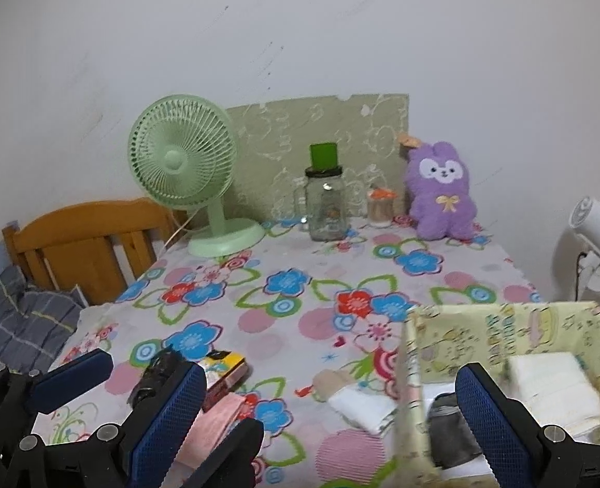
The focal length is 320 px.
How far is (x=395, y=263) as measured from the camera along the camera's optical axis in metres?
0.51

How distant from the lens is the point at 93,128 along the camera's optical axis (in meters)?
0.74

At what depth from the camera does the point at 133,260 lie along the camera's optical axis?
2.825 ft

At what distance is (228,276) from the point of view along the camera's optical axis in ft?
1.78

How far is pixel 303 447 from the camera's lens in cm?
23.7

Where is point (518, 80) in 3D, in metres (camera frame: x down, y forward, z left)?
(-0.400, 0.539, -0.488)

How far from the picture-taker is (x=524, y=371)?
0.664 ft

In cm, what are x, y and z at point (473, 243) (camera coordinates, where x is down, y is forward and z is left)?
(-0.7, 55.0, -33.3)

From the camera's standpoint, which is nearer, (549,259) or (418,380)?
(418,380)

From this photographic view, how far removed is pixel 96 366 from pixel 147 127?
18.80 inches

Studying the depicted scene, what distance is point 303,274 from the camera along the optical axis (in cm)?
51.7

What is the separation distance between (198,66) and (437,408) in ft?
2.60

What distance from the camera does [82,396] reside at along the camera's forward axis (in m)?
0.30

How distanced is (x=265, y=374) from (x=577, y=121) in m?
0.89

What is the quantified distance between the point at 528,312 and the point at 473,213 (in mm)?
400

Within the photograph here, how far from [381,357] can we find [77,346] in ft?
1.50

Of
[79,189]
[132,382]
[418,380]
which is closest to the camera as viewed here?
[418,380]

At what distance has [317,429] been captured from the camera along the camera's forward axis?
0.831ft

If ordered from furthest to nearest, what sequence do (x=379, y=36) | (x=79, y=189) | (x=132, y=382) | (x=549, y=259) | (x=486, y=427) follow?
(x=79, y=189) > (x=549, y=259) > (x=379, y=36) > (x=132, y=382) > (x=486, y=427)

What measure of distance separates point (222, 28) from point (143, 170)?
14.99 inches

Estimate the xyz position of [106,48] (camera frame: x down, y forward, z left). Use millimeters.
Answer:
(-551, 640, 543)

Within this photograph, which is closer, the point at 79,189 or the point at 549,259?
the point at 549,259

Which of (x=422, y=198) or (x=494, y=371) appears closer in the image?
(x=494, y=371)
